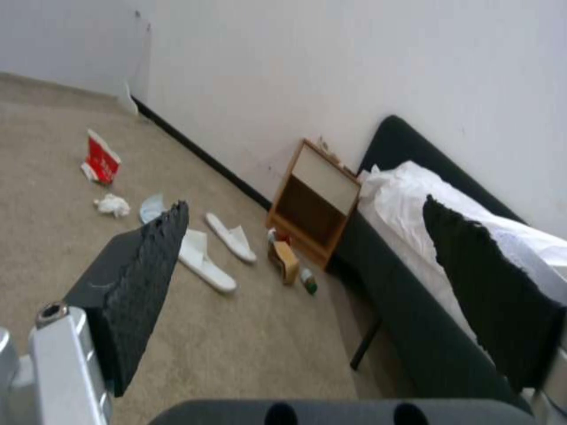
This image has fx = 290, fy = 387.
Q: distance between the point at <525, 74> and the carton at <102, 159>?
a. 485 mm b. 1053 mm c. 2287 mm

c. 2287 mm

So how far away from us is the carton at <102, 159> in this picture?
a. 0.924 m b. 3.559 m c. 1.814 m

a. 0.924 m

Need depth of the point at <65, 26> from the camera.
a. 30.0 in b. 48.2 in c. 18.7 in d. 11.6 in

b. 48.2 in

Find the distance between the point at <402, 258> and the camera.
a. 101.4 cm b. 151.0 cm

a. 101.4 cm

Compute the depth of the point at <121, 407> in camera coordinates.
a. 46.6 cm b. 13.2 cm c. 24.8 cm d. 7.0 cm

a. 46.6 cm

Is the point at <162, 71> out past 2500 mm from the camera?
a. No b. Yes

a. No

